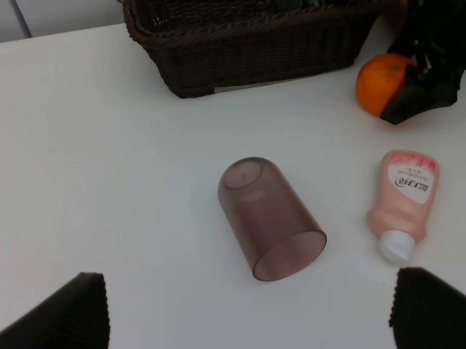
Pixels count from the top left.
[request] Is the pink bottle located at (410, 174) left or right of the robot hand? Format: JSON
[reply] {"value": "right"}
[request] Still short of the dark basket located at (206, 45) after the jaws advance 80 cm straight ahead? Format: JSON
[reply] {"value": false}
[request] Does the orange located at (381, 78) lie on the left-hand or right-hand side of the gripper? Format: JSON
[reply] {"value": "right"}
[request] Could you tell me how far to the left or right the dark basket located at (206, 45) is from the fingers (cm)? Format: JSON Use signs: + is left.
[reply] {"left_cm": 3.2}
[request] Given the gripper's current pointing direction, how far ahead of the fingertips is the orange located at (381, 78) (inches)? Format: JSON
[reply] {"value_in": 13.5}
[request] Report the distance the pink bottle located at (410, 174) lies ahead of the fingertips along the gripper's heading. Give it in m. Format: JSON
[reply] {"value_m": 0.243}
